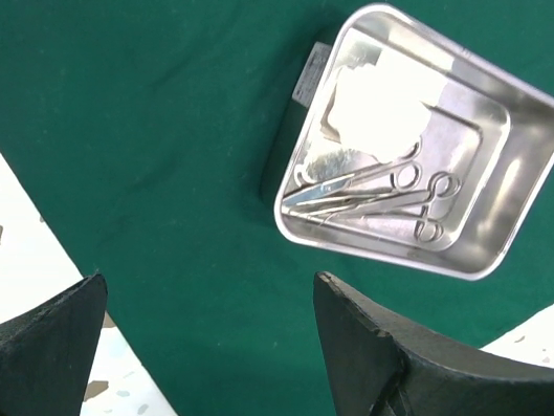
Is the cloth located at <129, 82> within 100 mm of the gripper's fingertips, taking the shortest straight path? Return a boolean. False
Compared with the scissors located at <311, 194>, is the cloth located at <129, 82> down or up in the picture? Up.
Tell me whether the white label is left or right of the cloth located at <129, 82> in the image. Right.
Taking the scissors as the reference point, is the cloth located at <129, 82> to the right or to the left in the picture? Left.
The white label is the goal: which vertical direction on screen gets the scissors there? Up.
